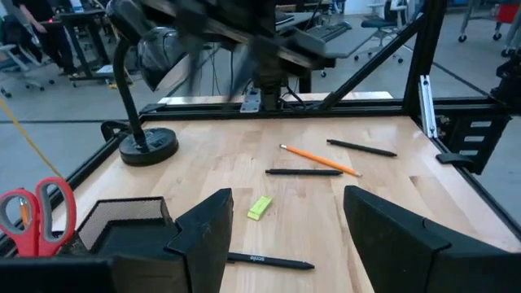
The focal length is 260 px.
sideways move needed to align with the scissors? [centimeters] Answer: 25.3cm left
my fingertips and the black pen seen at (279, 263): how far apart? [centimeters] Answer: 26.7cm
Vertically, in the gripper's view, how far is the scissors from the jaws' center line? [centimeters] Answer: 13.1cm down
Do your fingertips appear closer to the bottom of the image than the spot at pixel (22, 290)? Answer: no
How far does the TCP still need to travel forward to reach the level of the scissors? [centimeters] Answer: 13.1cm
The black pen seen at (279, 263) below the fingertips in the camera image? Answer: yes
